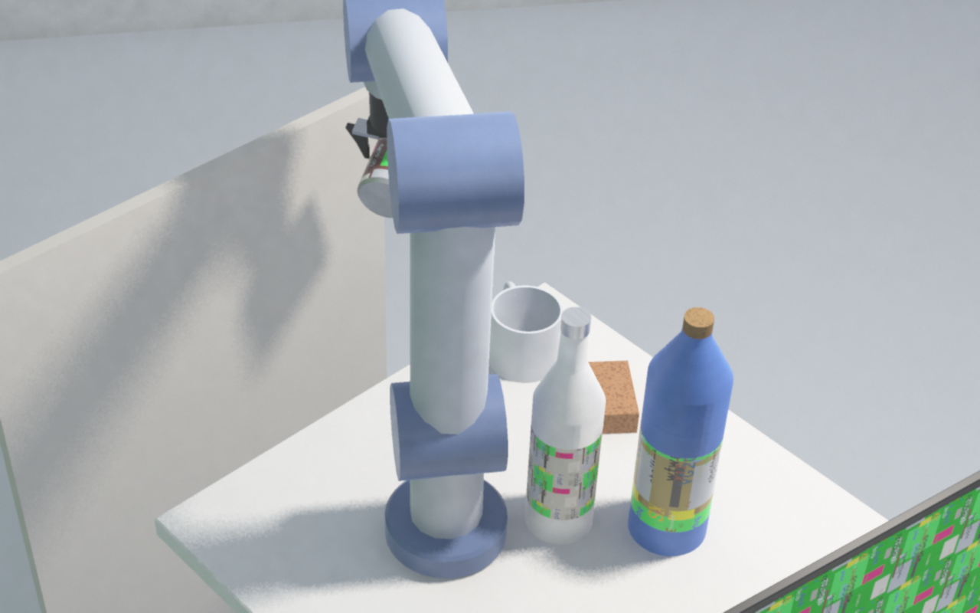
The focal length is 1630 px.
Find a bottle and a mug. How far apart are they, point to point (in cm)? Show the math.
Bottle: pixel (565, 439), depth ≈ 168.0 cm
Mug: pixel (522, 347), depth ≈ 193.9 cm
Gap across the image ≈ 9.6 cm
Depth gap = 193.9 - 168.0 = 25.9 cm
Distance = sqrt(gap across the image^2 + depth gap^2) = sqrt(9.6^2 + 25.9^2) = 27.6 cm
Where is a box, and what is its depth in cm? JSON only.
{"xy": [617, 396], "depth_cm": 191.8}
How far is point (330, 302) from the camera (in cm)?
238.2
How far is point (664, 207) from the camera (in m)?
3.584
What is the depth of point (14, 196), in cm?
354.3
